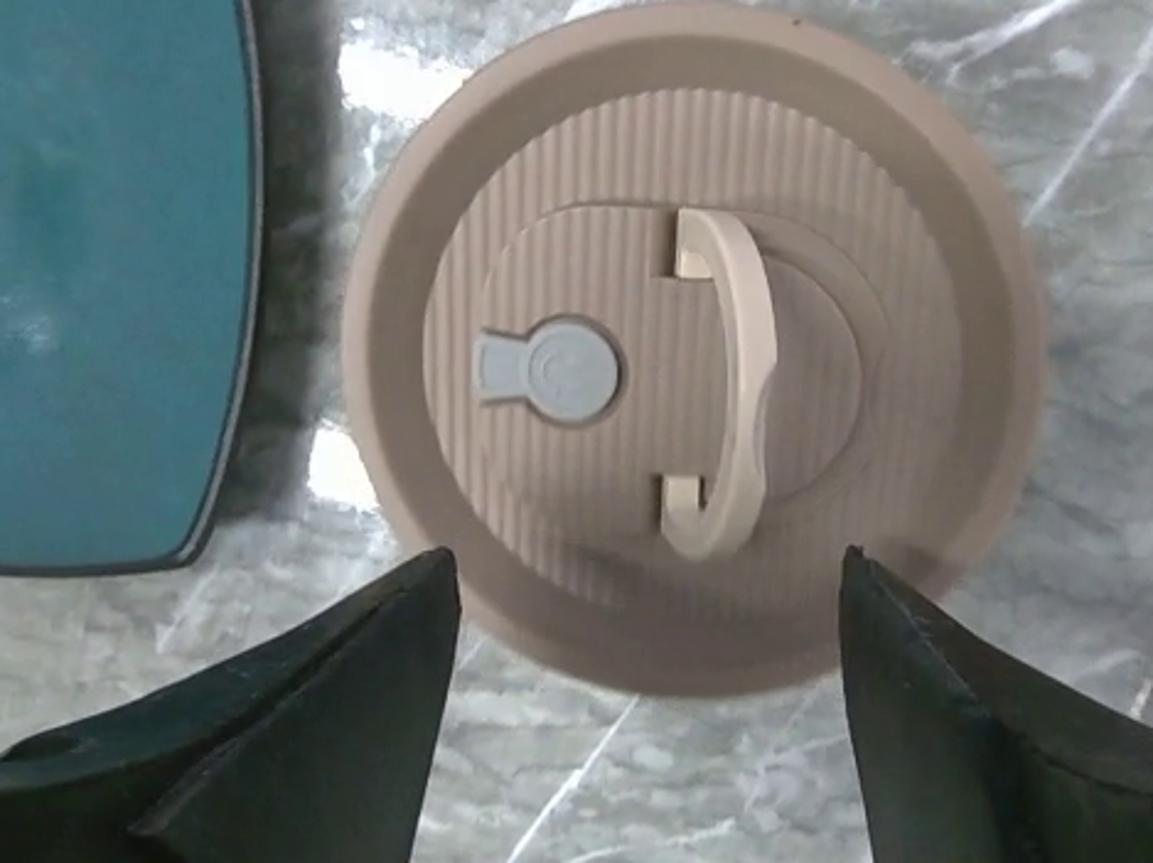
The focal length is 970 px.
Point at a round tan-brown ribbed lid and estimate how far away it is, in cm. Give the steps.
Position in the image: (694, 315)
Edge pixels: (401, 542), (978, 148)
Span in pixels = sqrt((978 - 401)^2 + (542 - 148)^2) = 699 px
True span ≈ 12.9 cm
Depth = focal length * true span / span in pixels = 970 * 12.9 / 699 = 17.9 cm
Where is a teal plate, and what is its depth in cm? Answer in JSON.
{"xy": [65, 99], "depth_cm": 20.9}
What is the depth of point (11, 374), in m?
0.223
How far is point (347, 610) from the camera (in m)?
0.116
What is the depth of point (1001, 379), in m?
0.178
